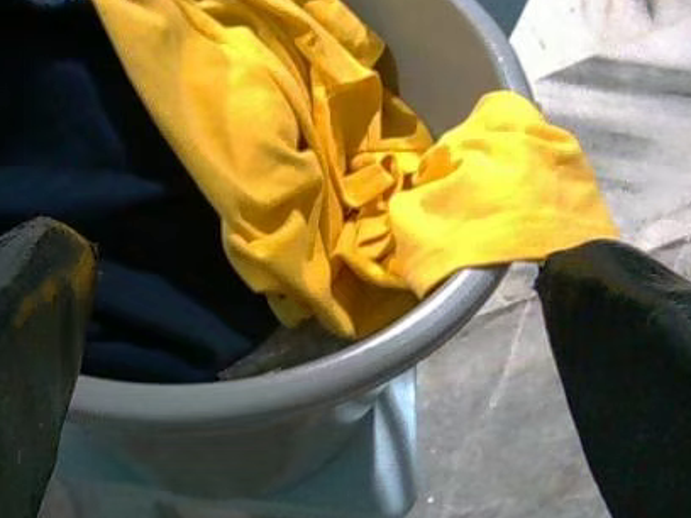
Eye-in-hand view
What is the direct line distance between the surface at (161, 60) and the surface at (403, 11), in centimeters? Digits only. 17.6
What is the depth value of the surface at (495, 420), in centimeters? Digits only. 86.0
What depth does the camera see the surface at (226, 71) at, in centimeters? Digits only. 30.1
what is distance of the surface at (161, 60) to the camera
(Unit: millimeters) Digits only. 276
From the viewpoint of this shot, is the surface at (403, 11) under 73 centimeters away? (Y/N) Y
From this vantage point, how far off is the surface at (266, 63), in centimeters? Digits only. 32.3
